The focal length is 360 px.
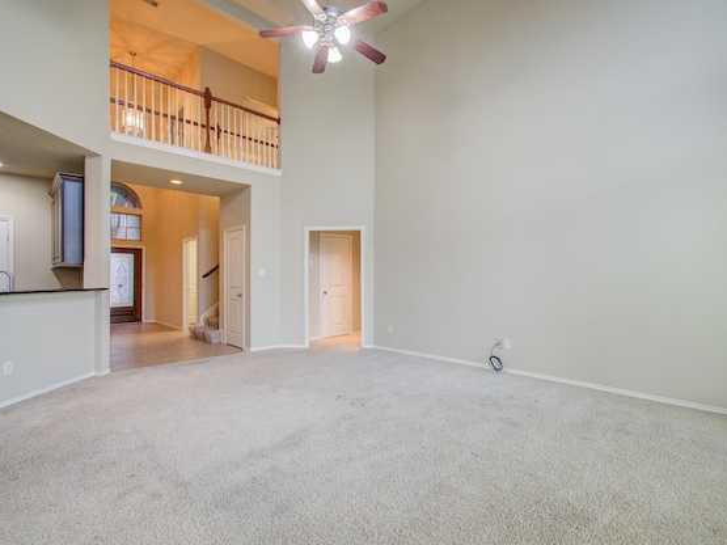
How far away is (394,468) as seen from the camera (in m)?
2.17

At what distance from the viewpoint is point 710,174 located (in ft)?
10.0

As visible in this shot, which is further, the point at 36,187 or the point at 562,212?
the point at 36,187

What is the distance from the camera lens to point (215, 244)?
7.75 m

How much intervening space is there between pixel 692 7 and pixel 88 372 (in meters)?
7.24

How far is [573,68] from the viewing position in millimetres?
3807

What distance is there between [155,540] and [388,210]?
15.9 feet

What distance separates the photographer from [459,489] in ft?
6.37

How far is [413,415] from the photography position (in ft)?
9.85

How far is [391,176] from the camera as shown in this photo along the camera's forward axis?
5.72 meters

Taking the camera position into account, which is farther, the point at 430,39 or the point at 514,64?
the point at 430,39

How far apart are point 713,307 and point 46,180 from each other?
859cm

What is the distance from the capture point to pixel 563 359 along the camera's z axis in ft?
12.7

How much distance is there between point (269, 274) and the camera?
5972 mm

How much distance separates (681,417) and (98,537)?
406 centimetres

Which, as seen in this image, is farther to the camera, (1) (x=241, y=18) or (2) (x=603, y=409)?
(1) (x=241, y=18)

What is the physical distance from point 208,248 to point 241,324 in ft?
7.90

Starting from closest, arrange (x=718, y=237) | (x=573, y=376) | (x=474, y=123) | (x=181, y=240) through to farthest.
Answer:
(x=718, y=237)
(x=573, y=376)
(x=474, y=123)
(x=181, y=240)

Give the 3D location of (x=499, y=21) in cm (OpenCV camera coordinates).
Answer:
(170, -312, 440)

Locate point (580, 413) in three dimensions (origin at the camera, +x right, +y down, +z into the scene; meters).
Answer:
(1.88, 1.21, 3.02)

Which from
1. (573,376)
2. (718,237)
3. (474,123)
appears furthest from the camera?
(474,123)

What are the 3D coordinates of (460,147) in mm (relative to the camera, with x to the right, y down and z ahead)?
(1320, -1696, 4815)

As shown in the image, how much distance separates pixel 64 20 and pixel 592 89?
5.56 metres
